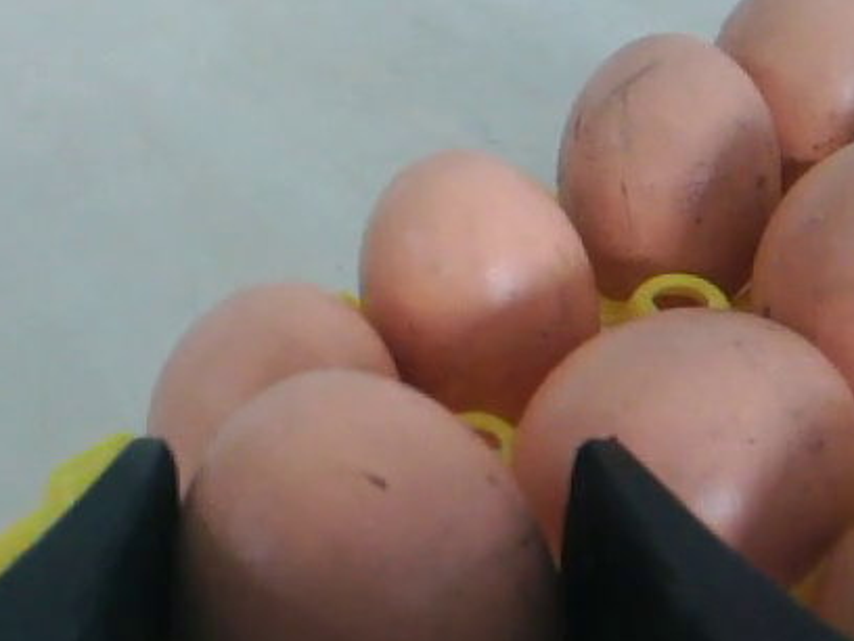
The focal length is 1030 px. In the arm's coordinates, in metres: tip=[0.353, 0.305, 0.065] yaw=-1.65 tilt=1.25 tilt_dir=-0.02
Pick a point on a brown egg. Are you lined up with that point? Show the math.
Brown egg: pixel (367, 585)
Going straight down, the gripper lands at: (377, 512)
Offset right in the picture ≈ 0.002 m
Offset up in the picture ≈ -0.021 m
Picture right, in the arm's axes = (cos(yaw), sin(yaw)) = (cos(-1.65), sin(-1.65)) = (-0.079, -0.997)
Picture up, in the arm's axes = (-sin(yaw), cos(yaw)) = (0.997, -0.079)
Move = offset right × picture right + offset up × picture up = 0.002 × (-0.079, -0.997) + (-0.021) × (0.997, -0.079) = (-0.021, 0.000) m
Target = tip + move = (0.353, 0.305) + (-0.021, 0.000) = (0.332, 0.305) m
Distance to move = √((-0.021)² + 0.000²) = 0.021 m
Lined up (within 0.02 m)? 0.021 ≥ 0.02, so no
